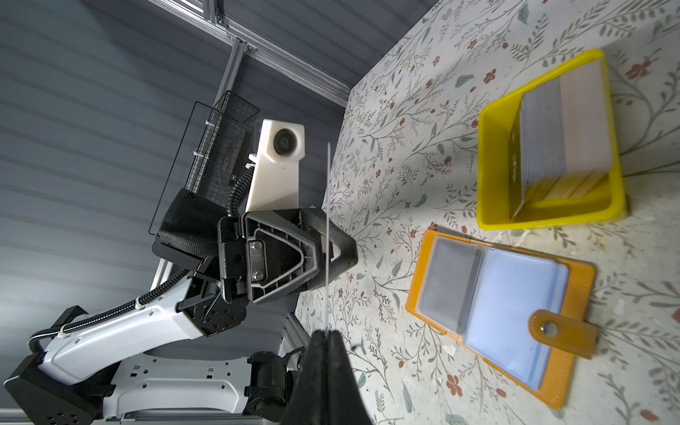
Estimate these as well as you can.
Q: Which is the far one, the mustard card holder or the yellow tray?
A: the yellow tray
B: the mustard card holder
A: B
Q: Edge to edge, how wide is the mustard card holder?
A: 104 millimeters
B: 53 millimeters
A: A
